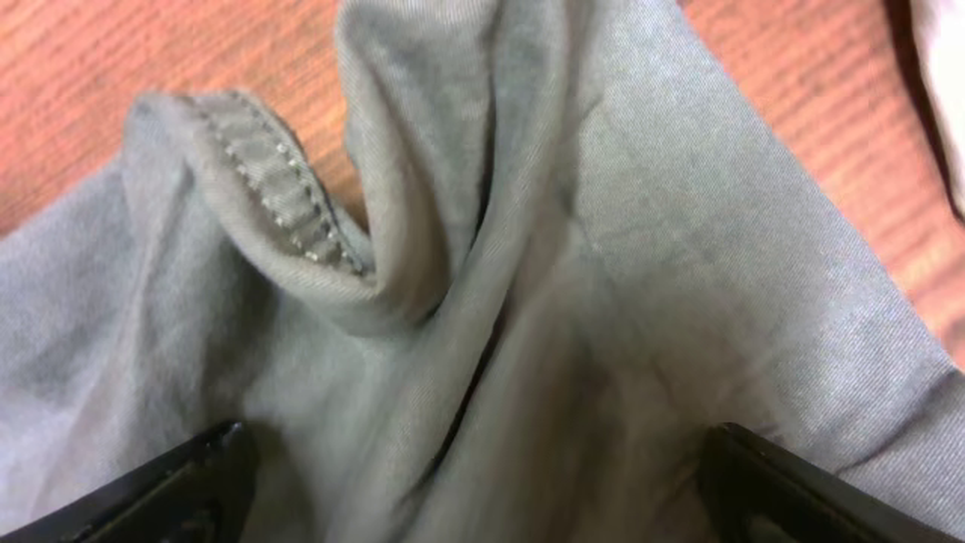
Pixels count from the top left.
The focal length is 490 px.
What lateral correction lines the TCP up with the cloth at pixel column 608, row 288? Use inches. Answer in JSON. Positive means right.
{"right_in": 1.1}
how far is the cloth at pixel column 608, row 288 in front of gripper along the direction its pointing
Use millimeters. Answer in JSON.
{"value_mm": 22}
